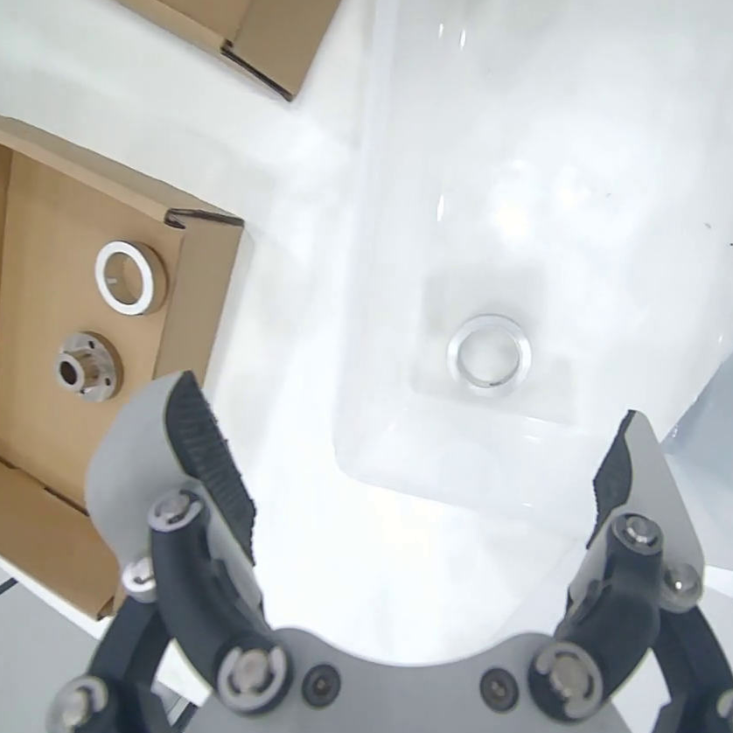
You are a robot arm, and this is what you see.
**Question:** Quick check: width of the flanged hub located at (88, 366)?
A: 2.3 centimetres B: 4.9 centimetres C: 10.4 centimetres
**Answer:** B: 4.9 centimetres

